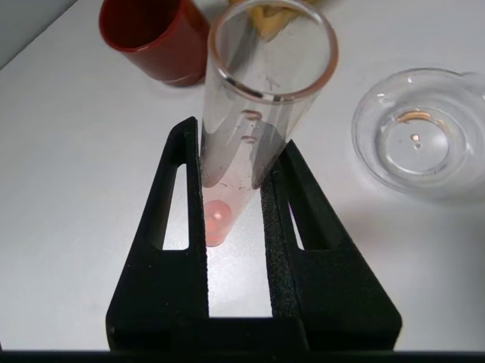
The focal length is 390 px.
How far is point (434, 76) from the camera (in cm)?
29.3
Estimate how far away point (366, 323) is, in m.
0.066
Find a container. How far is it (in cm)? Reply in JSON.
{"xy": [473, 171], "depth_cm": 26.7}
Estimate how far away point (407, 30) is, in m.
0.315
